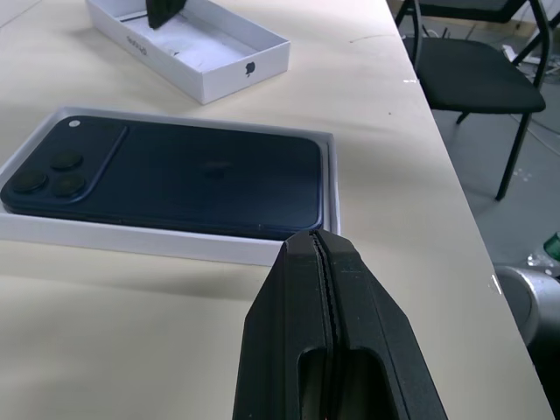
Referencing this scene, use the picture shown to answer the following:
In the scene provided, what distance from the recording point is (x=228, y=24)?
322 millimetres

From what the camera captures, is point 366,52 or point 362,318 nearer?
point 362,318

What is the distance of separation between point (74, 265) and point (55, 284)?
1.1cm

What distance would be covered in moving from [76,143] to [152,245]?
79 mm

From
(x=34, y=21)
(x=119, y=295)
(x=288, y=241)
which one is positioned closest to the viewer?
(x=288, y=241)

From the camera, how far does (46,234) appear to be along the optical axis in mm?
161

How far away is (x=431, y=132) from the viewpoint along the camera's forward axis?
0.263 metres

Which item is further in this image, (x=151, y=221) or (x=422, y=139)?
(x=422, y=139)

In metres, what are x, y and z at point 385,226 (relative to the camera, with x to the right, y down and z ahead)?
(0.059, 0.008, 0.191)

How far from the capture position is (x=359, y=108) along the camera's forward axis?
0.274 metres

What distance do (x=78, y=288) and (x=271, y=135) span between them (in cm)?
13.0

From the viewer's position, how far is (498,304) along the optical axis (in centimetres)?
16.9

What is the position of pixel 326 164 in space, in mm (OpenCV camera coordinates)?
(29, -28, 208)

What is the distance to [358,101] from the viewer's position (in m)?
0.281

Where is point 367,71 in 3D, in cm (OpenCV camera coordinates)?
(8.3, -13.1, 32.1)

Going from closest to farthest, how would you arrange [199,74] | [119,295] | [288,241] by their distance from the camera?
[288,241] < [119,295] < [199,74]

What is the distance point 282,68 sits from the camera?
295 mm

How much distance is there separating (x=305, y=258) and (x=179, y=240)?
94mm

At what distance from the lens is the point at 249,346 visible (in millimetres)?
62

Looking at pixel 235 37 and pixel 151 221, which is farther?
pixel 235 37

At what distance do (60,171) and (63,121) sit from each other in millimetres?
44

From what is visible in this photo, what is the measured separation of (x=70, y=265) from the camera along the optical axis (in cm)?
15.4

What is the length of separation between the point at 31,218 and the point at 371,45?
0.346 metres
